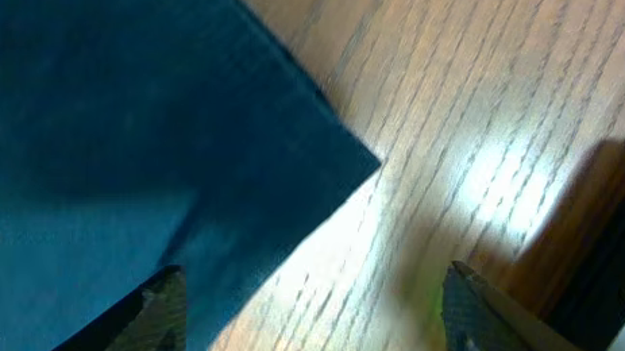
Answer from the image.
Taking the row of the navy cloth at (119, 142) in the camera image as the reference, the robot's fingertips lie below it.
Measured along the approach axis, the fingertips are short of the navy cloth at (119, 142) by 0.053 m.
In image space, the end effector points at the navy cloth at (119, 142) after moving up.
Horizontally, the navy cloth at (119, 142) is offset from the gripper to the left.
